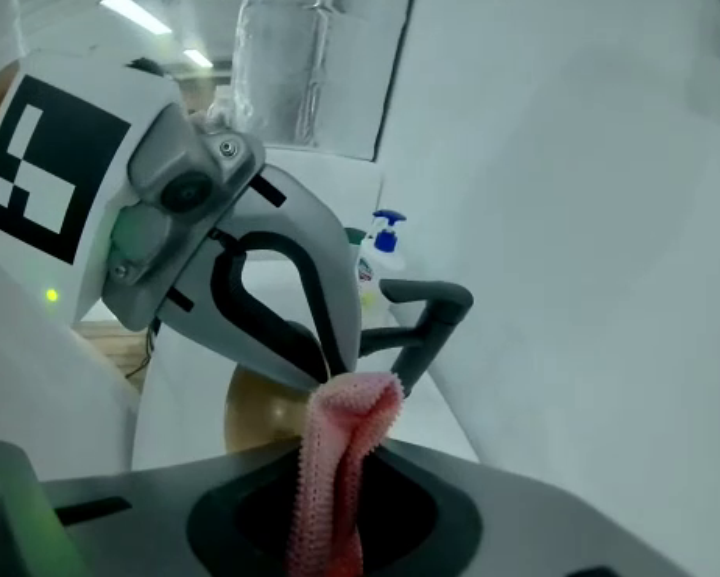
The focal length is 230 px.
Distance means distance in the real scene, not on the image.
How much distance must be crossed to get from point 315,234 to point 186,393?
0.956ft

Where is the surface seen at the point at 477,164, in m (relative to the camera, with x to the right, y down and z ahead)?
(0.170, -0.181, 0.307)

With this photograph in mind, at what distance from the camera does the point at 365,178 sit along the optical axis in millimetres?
553

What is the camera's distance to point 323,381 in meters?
0.12

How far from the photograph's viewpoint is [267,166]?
92 millimetres

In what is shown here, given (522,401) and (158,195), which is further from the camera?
(522,401)

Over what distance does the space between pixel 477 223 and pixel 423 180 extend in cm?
16.3

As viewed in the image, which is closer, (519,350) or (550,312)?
(550,312)

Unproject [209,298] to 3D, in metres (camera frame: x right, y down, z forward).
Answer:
(-0.068, 0.003, 0.095)

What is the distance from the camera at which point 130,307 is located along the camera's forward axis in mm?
82

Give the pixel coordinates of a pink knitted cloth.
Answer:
[321,534]

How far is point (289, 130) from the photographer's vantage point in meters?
0.49

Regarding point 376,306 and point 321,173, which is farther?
point 321,173

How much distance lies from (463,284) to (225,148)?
336 millimetres

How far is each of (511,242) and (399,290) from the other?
178 mm

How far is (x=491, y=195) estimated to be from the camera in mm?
290

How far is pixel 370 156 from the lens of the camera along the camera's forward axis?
0.58 meters

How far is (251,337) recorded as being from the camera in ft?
0.34
